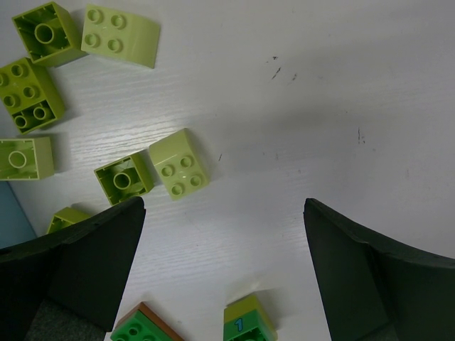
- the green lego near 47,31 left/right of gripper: left
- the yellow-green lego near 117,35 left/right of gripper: left
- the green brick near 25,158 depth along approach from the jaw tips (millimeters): 57
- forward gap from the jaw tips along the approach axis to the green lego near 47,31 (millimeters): 118
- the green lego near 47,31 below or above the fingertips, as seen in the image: above
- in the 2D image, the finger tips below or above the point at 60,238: above
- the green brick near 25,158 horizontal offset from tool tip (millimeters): 150 left
